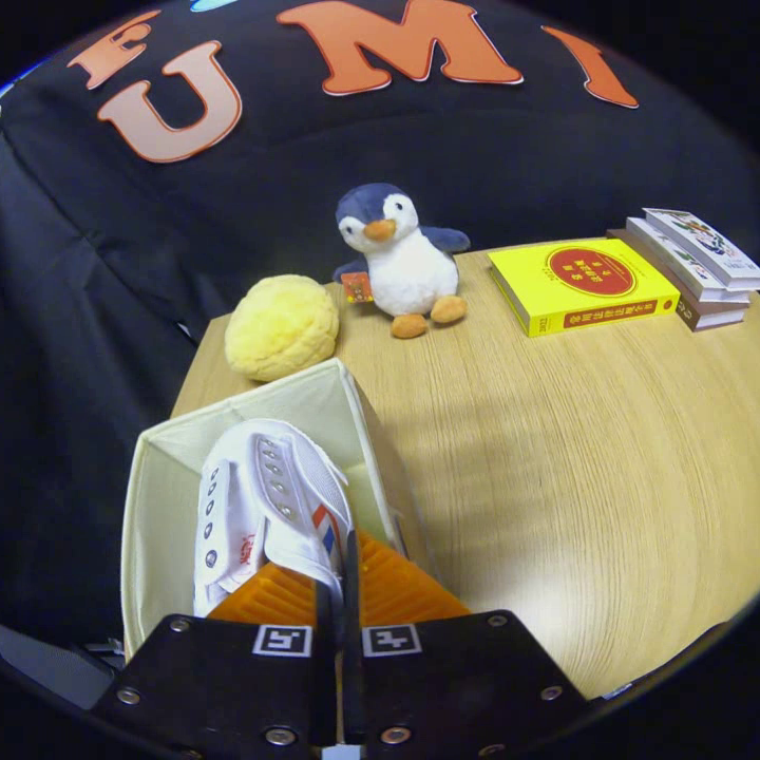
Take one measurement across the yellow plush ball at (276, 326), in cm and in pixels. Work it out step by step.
Physical size ≈ 16.1 cm
Edges: (225, 347), (334, 303)
Size in pixels = √((334 − 225)² + (347 − 303)²) = 118 px
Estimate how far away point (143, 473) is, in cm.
23.7
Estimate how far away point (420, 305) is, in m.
0.434
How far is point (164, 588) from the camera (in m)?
0.190
